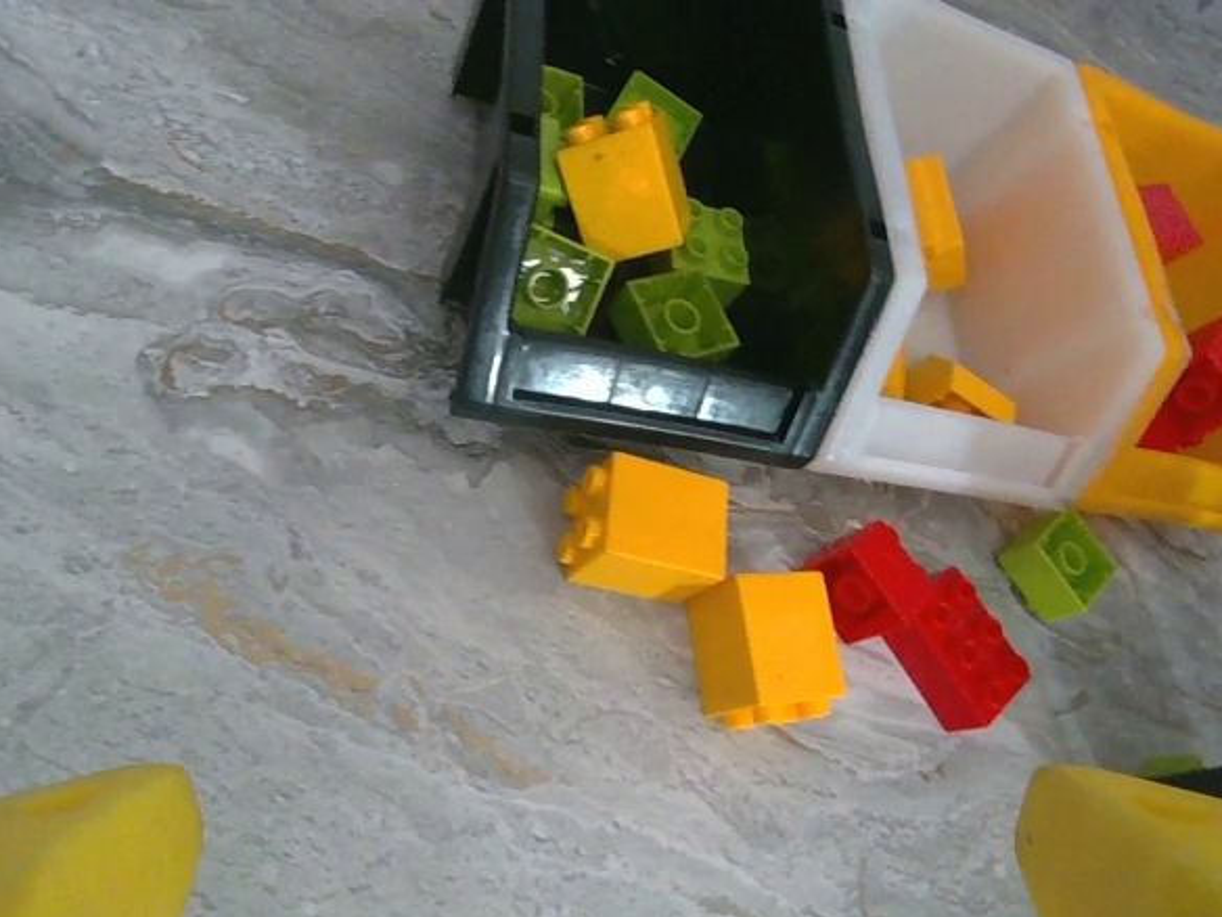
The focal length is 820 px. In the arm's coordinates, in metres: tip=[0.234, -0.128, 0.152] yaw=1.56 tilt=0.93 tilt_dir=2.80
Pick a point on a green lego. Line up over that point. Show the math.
Green lego: at (672, 312)
Where the gripper would land: (391, 842)
Offset right in the image ≈ 0.074 m
Offset up in the image ≈ 0.171 m
Image right, in the arm's axes = (cos(yaw), sin(yaw)) = (cos(1.56), sin(1.56)) = (0.011, 1.000)
Image up, in the arm's axes = (-sin(yaw), cos(yaw)) = (-1.000, 0.011)
Move = offset right * image right + offset up * image up = 0.074 * (0.011, 1.000) + 0.171 * (-1.000, 0.011) = (-0.170, 0.076) m
New position = tip + move = (0.234, -0.128) + (-0.170, 0.076) = (0.064, -0.052) m
Length of the move = sqrt((-0.170)^2 + 0.076^2) = 0.186 m
Lined up to begin with (within 0.02 m)? 0.186 >= 0.02, so no
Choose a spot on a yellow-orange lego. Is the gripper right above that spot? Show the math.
Yellow-orange lego: at (649, 522)
Where the gripper would land: (391, 842)
Offset right in the image ≈ 0.059 m
Offset up in the image ≈ 0.086 m
Image right, in the arm's axes = (cos(yaw), sin(yaw)) = (cos(1.56), sin(1.56)) = (0.011, 1.000)
Image up, in the arm's axes = (-sin(yaw), cos(yaw)) = (-1.000, 0.011)
Move = offset right * image right + offset up * image up = 0.059 * (0.011, 1.000) + 0.086 * (-1.000, 0.011) = (-0.085, 0.060) m
New position = tip + move = (0.234, -0.128) + (-0.085, 0.060) = (0.149, -0.068) m
Length of the move = sqrt((-0.085)^2 + 0.060^2) = 0.104 m
Lined up (within 0.02 m)? 0.104 >= 0.02, so no
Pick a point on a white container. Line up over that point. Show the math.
White container: at (1049, 323)
Where the gripper would land: (391, 842)
Offset right in the image ≈ 0.227 m
Offset up in the image ≈ 0.191 m
Image right, in the arm's axes = (cos(yaw), sin(yaw)) = (cos(1.56), sin(1.56)) = (0.011, 1.000)
Image up, in the arm's axes = (-sin(yaw), cos(yaw)) = (-1.000, 0.011)
Move = offset right * image right + offset up * image up = 0.227 * (0.011, 1.000) + 0.191 * (-1.000, 0.011) = (-0.189, 0.229) m
New position = tip + move = (0.234, -0.128) + (-0.189, 0.229) = (0.045, 0.101) m
Length of the move = sqrt((-0.189)^2 + 0.229^2) = 0.297 m
Lined up to begin with (within 0.02 m)? 0.297 >= 0.02, so no
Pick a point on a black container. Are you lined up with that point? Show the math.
Black container: at (779, 151)
Where the gripper would land: (391, 842)
Offset right in the image ≈ 0.104 m
Offset up in the image ≈ 0.229 m
Image right, in the arm's axes = (cos(yaw), sin(yaw)) = (cos(1.56), sin(1.56)) = (0.011, 1.000)
Image up, in the arm's axes = (-sin(yaw), cos(yaw)) = (-1.000, 0.011)
Move = offset right * image right + offset up * image up = 0.104 * (0.011, 1.000) + 0.229 * (-1.000, 0.011) = (-0.228, 0.107) m
New position = tip + move = (0.234, -0.128) + (-0.228, 0.107) = (0.006, -0.021) m
Length of the move = sqrt((-0.228)^2 + 0.107^2) = 0.252 m
Lined up (within 0.02 m)? 0.252 >= 0.02, so no
